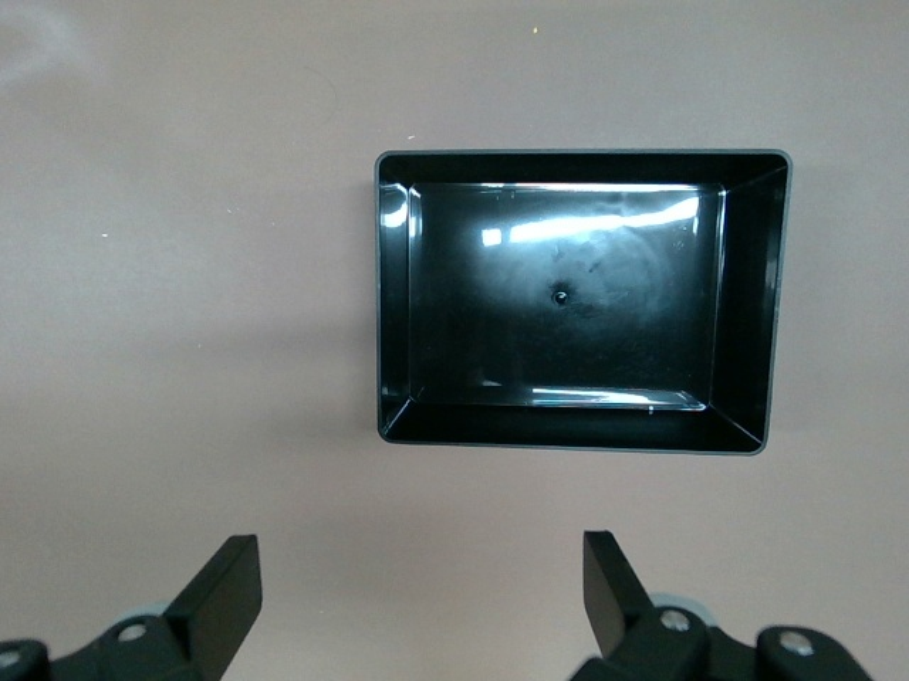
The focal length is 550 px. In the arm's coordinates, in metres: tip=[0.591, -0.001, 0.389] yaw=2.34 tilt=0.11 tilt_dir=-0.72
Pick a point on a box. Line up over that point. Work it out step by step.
Box: pixel (752, 305)
Going straight down, the gripper lands at: (486, 351)
Offset right in the image ≈ 0.235 m
Offset up in the image ≈ 0.048 m
Image right, in the arm's axes = (cos(yaw), sin(yaw)) = (cos(2.34), sin(2.34)) = (-0.696, 0.718)
Image up, in the arm's axes = (-sin(yaw), cos(yaw)) = (-0.718, -0.696)
Move = offset right · image right + offset up · image up = 0.235 · (-0.696, 0.718) + 0.048 · (-0.718, -0.696) = (-0.198, 0.135) m
Target = tip + move = (0.591, -0.001) + (-0.198, 0.135) = (0.393, 0.134) m
Distance to move = √((-0.198)² + 0.135²) = 0.240 m
Lined up already (within 0.02 m)? 0.240 ≥ 0.02, so no
